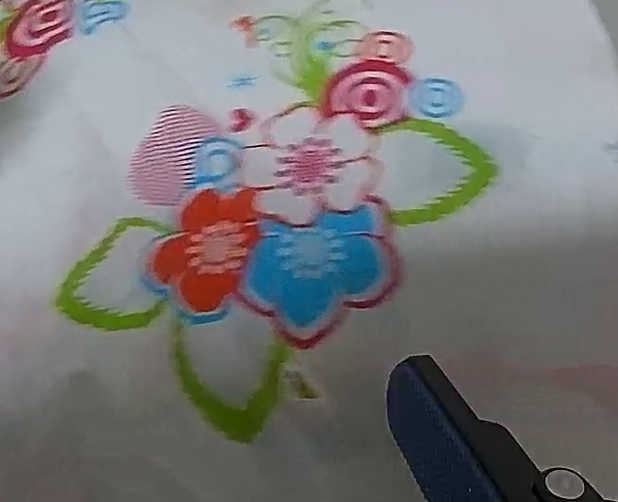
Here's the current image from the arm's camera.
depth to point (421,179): 15.8cm
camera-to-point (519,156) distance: 15.6cm
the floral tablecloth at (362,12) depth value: 19.7cm
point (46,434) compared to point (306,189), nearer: Point (46,434)
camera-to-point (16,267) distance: 16.7cm
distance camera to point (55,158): 18.8cm
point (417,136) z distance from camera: 16.6cm
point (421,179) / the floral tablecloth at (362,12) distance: 7.6cm
